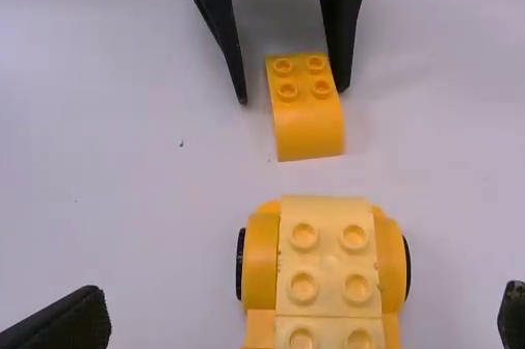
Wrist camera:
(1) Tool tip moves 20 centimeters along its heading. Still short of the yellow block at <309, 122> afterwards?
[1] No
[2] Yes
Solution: 1
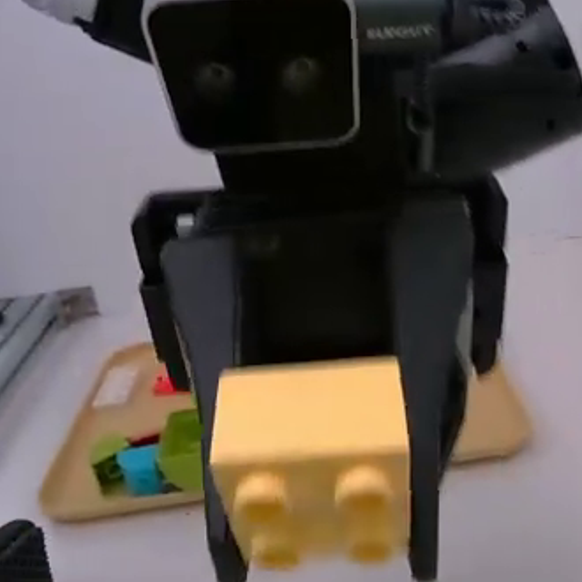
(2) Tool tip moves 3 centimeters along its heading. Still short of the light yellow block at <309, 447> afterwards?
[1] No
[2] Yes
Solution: 1
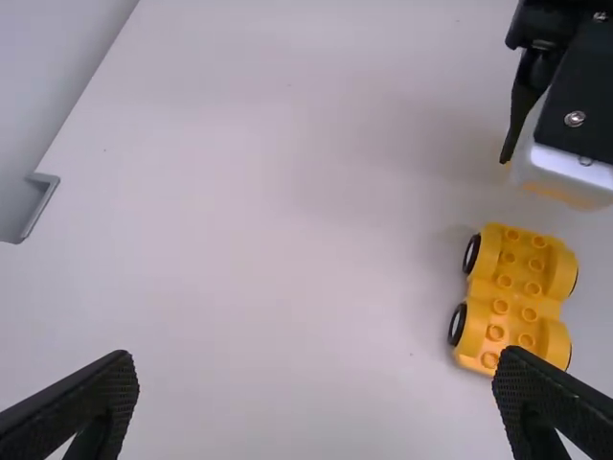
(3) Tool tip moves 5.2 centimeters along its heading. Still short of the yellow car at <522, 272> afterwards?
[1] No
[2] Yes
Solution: 2
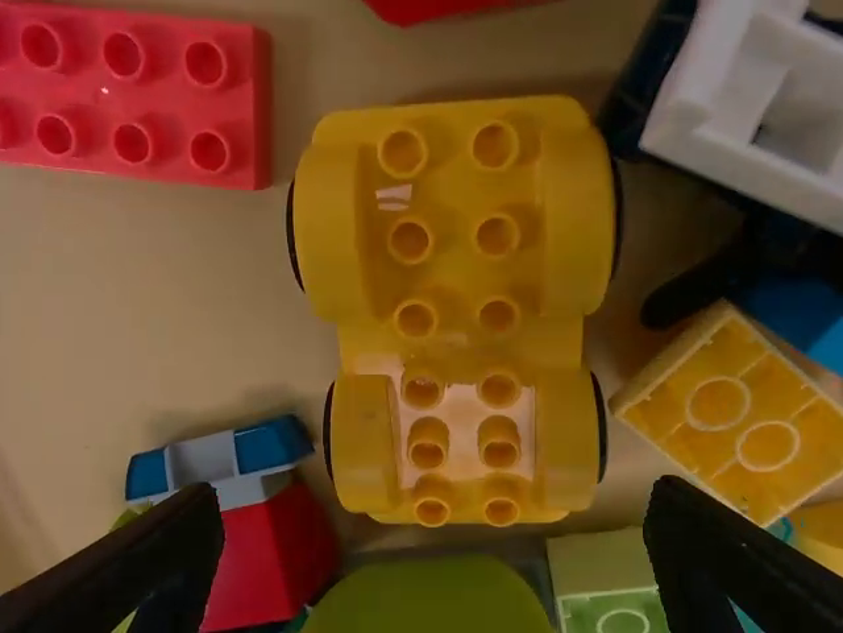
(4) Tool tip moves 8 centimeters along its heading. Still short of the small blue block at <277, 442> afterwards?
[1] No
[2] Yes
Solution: 1
